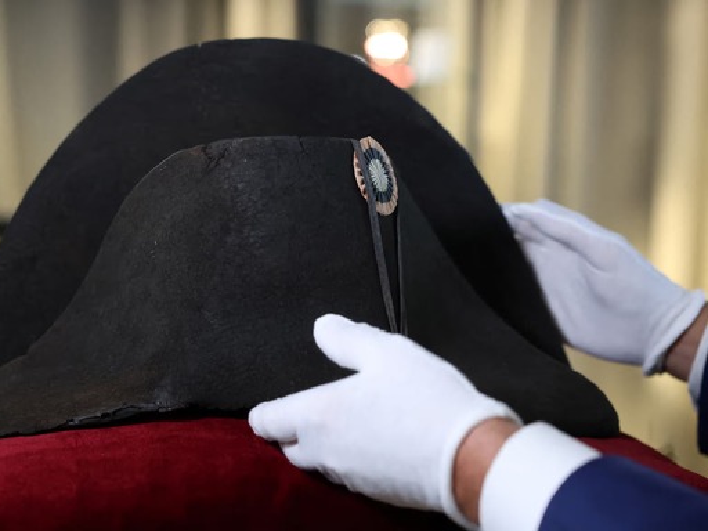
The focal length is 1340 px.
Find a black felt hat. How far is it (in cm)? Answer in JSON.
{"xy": [203, 118], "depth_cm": 83.3}
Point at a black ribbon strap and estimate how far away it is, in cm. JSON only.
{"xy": [379, 245], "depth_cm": 75.4}
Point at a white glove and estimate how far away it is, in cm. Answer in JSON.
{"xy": [602, 286], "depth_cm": 93.5}
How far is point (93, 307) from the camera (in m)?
0.794
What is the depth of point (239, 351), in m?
0.735
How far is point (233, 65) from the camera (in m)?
0.841
